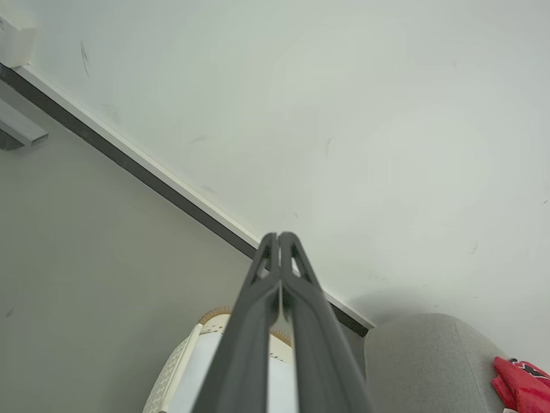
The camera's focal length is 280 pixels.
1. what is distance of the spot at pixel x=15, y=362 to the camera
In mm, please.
351 millimeters
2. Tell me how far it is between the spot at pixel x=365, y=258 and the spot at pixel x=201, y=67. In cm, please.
56.9 centimeters
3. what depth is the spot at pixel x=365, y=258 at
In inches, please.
28.1 inches
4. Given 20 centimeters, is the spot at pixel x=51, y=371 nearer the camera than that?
no
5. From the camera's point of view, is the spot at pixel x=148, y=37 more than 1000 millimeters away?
no
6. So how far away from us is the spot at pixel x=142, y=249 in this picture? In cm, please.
57.9 centimeters
